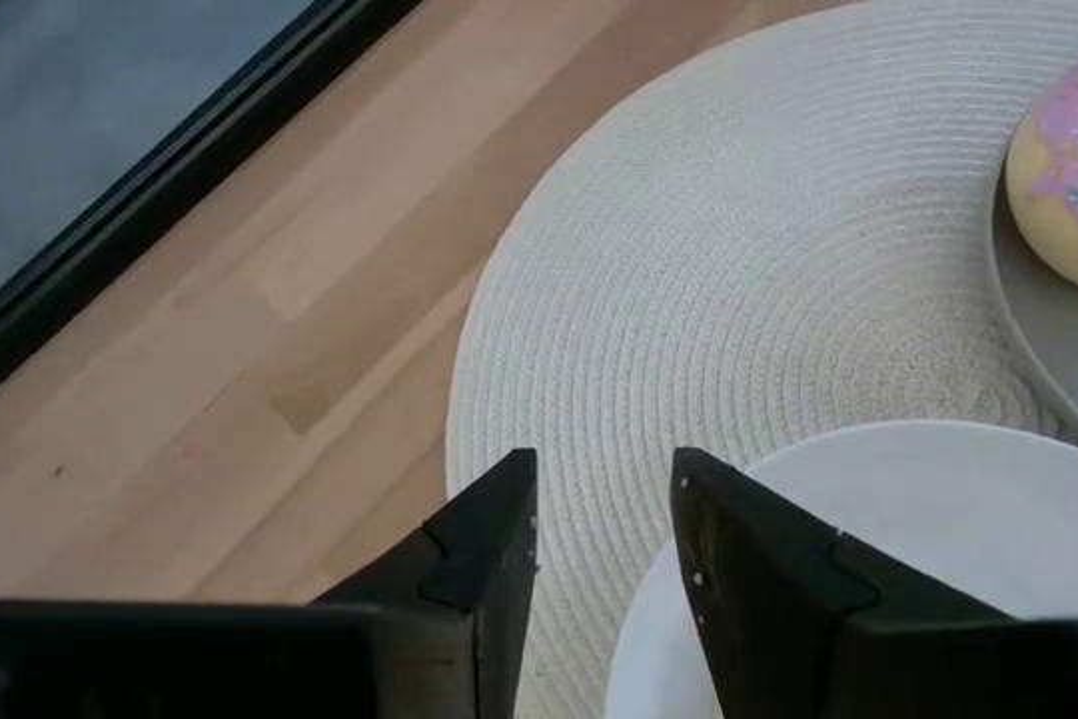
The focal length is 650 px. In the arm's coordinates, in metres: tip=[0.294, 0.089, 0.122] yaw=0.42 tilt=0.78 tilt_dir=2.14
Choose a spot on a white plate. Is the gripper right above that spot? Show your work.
White plate: at (1015, 516)
Spot straight below the gripper: (613, 566)
Offset right in the picture ≈ 0.125 m
Offset up in the picture ≈ 0.010 m
Picture right, in the arm's axes = (cos(yaw), sin(yaw)) = (cos(0.42), sin(0.42)) = (0.913, 0.408)
Picture up, in the arm's axes = (-sin(yaw), cos(yaw)) = (-0.408, 0.913)
Move = offset right × picture right + offset up × picture up = 0.125 × (0.913, 0.408) + 0.010 × (-0.408, 0.913) = (0.110, 0.060) m
Goal = tip + move = (0.294, 0.089) + (0.110, 0.060) = (0.404, 0.149) m
Length of the move = √(0.110² + 0.060²) = 0.125 m
Lined up (within 0.02 m)? 0.125 ≥ 0.02, so no
